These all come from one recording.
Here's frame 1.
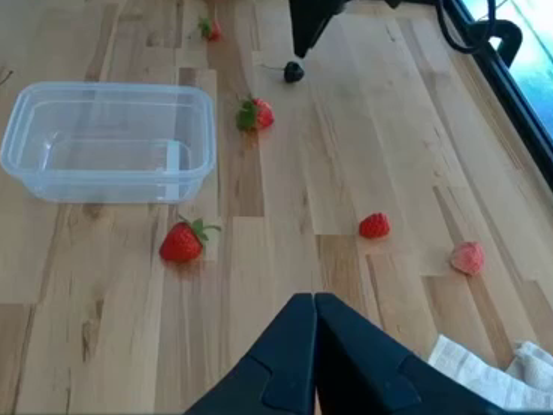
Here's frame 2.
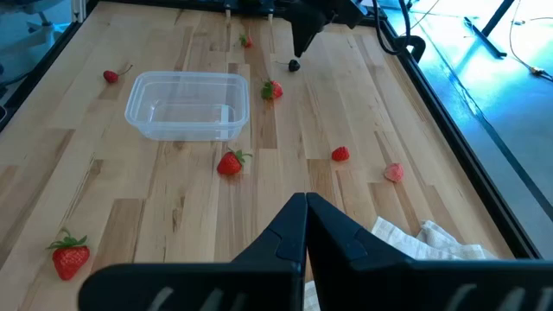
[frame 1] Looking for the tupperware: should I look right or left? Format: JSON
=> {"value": "left"}
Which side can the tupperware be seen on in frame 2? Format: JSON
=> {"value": "left"}
